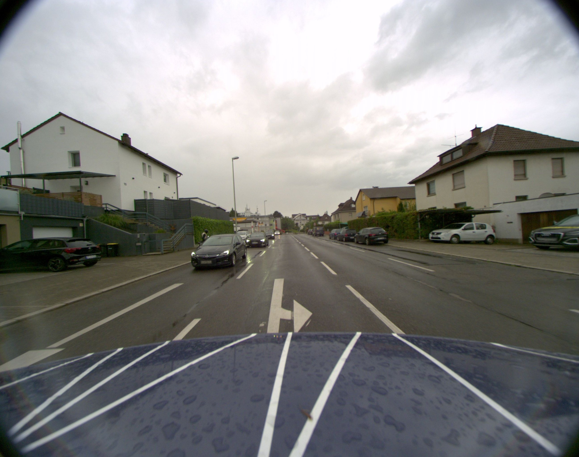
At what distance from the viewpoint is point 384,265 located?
28.9 ft

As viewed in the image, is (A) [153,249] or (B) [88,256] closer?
(B) [88,256]

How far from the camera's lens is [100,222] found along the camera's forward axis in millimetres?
14472

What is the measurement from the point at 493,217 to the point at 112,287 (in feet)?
77.8

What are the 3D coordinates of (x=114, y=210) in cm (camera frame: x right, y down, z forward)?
(-1480, -169, 1703)

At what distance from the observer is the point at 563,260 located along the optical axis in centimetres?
752

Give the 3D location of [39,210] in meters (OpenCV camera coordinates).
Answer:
(-14.39, -1.13, 11.64)

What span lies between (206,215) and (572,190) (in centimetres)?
3296

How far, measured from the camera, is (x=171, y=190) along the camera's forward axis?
24713mm

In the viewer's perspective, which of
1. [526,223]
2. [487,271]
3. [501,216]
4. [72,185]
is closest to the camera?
[487,271]

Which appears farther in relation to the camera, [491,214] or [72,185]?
[72,185]

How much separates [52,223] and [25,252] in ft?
17.2

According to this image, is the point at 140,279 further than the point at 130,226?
No

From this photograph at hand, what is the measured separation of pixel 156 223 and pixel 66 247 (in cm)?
1006

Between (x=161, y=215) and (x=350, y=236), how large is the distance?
62.6 feet

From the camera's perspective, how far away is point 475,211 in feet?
51.3

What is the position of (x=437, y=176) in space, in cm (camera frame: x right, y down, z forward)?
(1535, -566, 2122)

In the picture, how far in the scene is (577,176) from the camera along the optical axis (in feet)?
52.5

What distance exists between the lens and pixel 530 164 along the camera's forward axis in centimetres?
1593

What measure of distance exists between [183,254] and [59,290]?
345 inches

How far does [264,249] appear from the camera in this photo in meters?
17.6

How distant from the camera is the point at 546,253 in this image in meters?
8.84

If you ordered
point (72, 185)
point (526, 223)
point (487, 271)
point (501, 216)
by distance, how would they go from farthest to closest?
1. point (72, 185)
2. point (501, 216)
3. point (526, 223)
4. point (487, 271)
